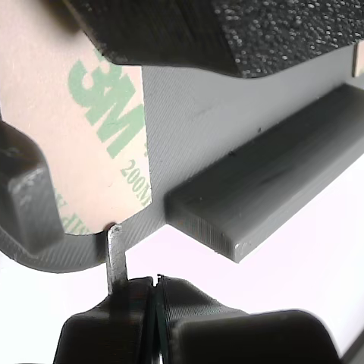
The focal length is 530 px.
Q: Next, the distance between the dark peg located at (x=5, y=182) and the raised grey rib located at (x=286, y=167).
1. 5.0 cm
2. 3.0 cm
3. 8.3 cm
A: 3
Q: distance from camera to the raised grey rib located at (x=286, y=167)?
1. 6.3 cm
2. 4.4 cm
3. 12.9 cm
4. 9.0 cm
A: 3
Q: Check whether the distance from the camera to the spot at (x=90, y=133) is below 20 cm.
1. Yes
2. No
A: 1
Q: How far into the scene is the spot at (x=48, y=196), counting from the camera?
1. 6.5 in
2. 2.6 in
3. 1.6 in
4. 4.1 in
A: 2
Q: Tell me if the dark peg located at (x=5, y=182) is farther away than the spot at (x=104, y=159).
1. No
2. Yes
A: 1
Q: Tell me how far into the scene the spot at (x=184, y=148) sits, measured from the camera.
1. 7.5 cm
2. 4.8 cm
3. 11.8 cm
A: 3
